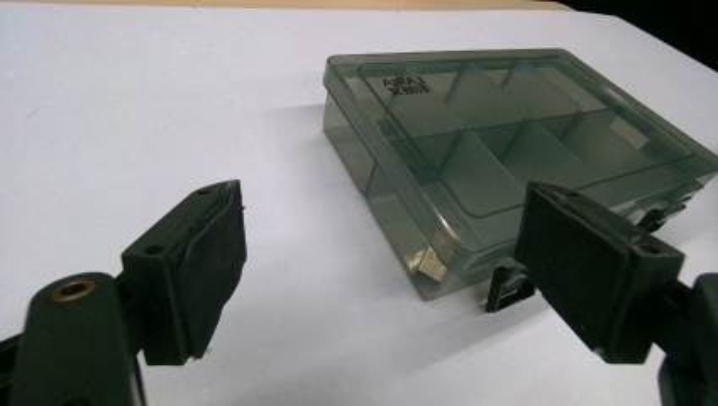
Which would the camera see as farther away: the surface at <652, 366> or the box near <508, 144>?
The box near <508, 144>.
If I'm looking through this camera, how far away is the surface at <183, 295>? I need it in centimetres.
6.9 centimetres.
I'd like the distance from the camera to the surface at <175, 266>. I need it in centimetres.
6.7 centimetres.
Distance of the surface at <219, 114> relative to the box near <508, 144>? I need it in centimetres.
17.3 centimetres.
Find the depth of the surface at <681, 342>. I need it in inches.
2.5 inches.
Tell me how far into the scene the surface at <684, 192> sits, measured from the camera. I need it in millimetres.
195 millimetres.
